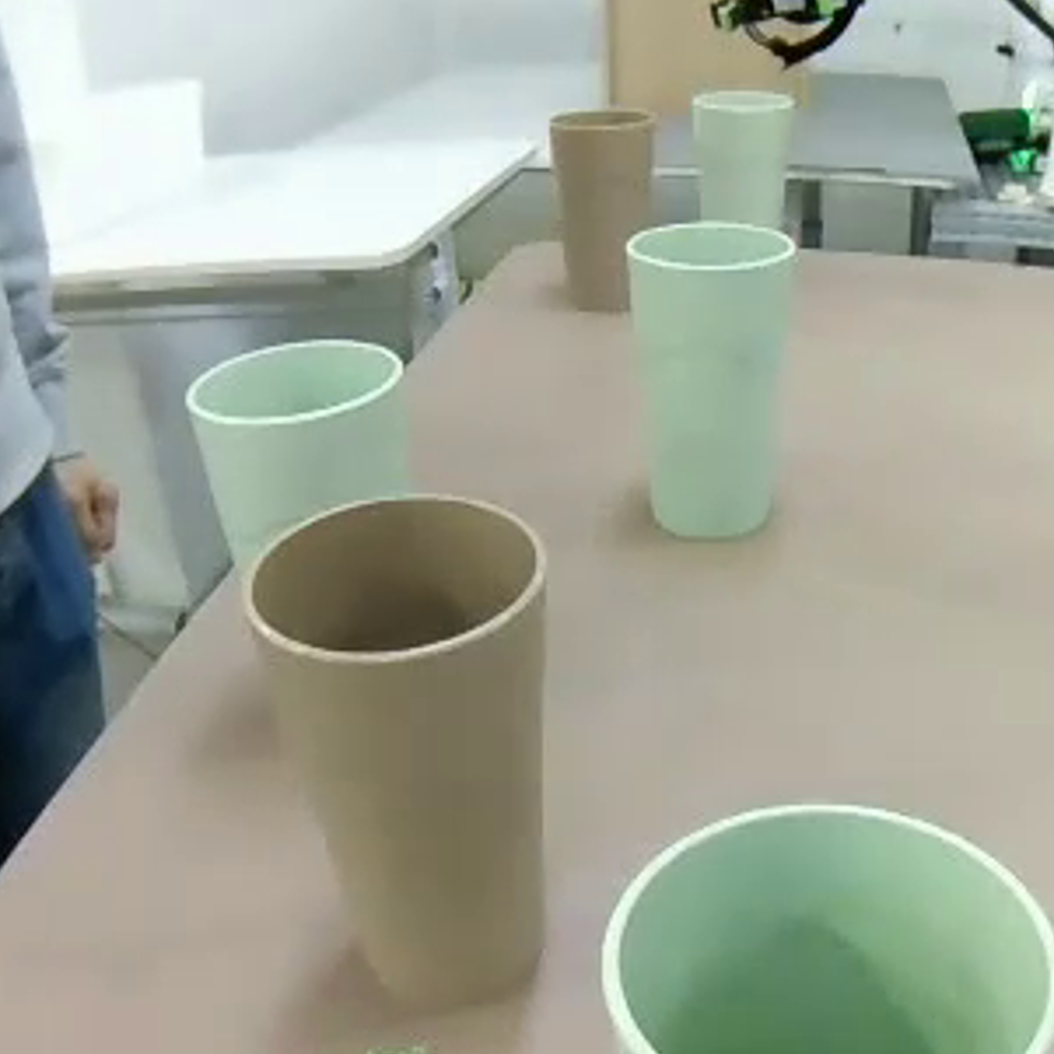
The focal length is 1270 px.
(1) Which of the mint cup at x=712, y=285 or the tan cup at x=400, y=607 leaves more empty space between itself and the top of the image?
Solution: The tan cup
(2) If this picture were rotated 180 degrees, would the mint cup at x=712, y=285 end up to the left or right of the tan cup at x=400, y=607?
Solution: Left
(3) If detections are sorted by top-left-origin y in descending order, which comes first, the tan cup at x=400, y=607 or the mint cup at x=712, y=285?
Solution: The tan cup
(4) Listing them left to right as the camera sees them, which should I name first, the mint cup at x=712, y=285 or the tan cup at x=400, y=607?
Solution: The tan cup
